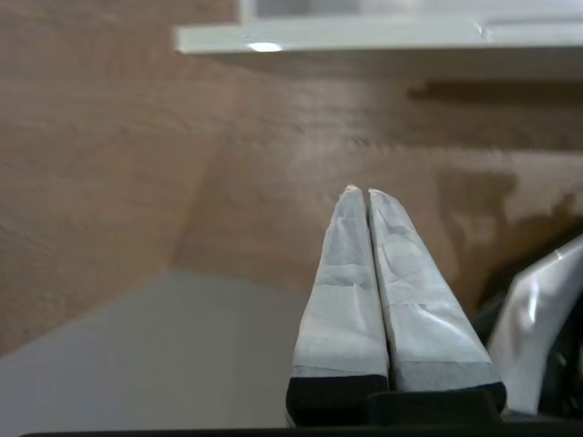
please estimate depth for the brown wood-grain floor near <92, 151>
If it isn't there, say "can't see it".
=> Close to 115 cm.
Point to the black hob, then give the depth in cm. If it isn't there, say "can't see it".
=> can't see it
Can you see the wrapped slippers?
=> Nope
Looking at this photo, would you say the point at <514, 236> is nearer to the camera than the point at <328, 40>?
=> Nope
